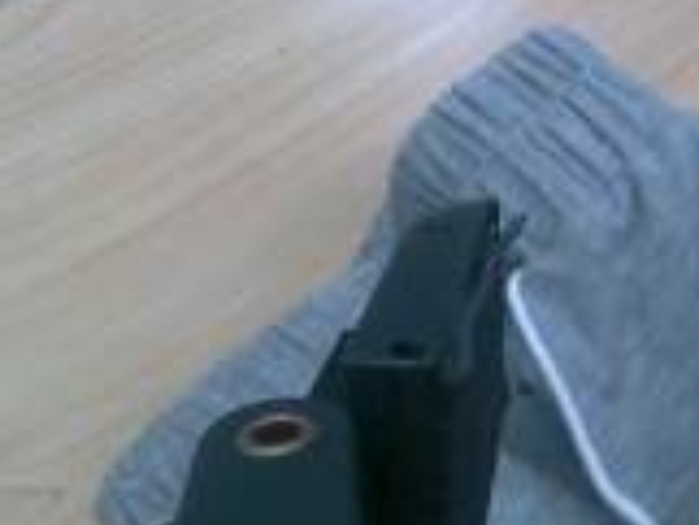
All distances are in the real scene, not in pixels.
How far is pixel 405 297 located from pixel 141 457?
0.175 metres

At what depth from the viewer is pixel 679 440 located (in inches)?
8.60

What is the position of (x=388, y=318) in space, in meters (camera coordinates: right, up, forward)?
(0.004, -0.005, 0.080)

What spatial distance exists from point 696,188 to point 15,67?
0.745 feet

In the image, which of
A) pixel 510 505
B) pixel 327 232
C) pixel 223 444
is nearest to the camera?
pixel 223 444

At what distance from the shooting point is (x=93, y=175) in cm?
30.7

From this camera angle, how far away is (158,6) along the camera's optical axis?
35.1 cm

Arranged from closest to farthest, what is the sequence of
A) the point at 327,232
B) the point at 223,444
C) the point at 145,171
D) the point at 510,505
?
the point at 223,444 < the point at 510,505 < the point at 327,232 < the point at 145,171

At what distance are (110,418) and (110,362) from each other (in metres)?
0.017

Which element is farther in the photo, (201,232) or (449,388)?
(201,232)

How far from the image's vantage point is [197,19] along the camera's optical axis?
0.344 metres

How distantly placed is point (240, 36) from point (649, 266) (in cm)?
17.0

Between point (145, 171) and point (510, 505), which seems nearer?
point (510, 505)

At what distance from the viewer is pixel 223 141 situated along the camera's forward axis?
309 millimetres

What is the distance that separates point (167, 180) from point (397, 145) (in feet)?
0.227

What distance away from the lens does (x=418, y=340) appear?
0.076 meters

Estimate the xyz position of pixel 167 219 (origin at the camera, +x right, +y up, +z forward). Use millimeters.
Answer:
(-50, 13, 294)

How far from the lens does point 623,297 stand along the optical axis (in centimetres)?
23.5

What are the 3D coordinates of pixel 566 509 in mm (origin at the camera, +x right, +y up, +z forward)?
(51, -58, 218)

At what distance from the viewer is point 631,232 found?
0.240 meters

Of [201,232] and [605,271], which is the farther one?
[201,232]

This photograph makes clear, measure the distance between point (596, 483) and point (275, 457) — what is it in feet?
0.537

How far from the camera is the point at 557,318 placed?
0.235 m
